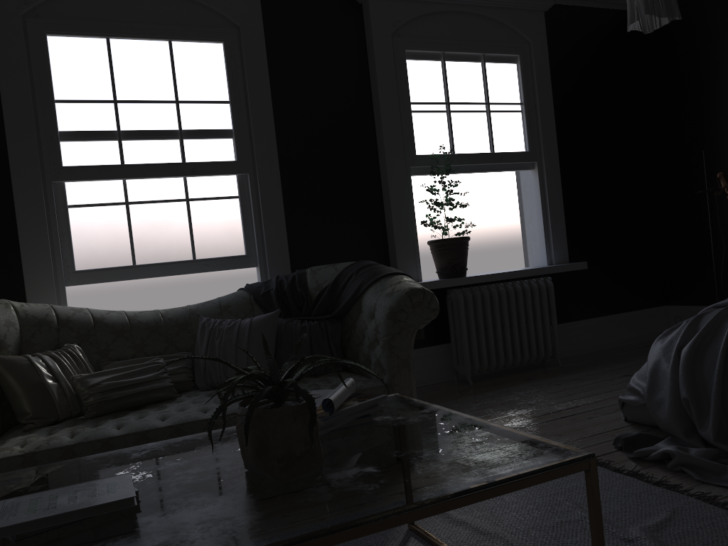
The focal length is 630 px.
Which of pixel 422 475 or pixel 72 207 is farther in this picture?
pixel 72 207

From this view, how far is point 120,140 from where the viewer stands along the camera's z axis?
4485 millimetres

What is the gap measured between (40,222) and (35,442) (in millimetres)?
1838

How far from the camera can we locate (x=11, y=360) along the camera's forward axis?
3.35m

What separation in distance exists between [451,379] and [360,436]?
3.75m

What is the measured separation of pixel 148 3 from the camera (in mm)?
4578

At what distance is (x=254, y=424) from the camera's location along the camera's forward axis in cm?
162

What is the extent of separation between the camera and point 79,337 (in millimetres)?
3789

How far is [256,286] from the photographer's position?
14.3 ft

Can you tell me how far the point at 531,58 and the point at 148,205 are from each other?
3766mm

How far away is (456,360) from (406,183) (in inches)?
62.3

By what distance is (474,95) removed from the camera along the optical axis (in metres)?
5.71

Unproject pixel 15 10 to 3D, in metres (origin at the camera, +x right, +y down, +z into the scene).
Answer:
(-2.32, -1.83, 4.19)

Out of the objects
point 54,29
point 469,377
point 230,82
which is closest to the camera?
point 54,29

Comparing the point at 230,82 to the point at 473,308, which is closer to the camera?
the point at 230,82

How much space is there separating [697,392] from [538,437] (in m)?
1.80

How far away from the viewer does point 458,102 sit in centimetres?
564

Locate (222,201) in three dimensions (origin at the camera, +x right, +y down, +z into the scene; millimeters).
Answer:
(-1082, -645, 4835)

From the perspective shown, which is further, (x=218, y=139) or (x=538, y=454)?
(x=218, y=139)

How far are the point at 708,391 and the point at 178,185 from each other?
3694mm

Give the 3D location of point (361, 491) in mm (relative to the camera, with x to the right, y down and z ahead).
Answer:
(-6, 485, 1485)

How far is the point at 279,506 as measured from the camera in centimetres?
145

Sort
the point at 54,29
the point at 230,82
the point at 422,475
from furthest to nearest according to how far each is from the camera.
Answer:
the point at 230,82 > the point at 54,29 > the point at 422,475
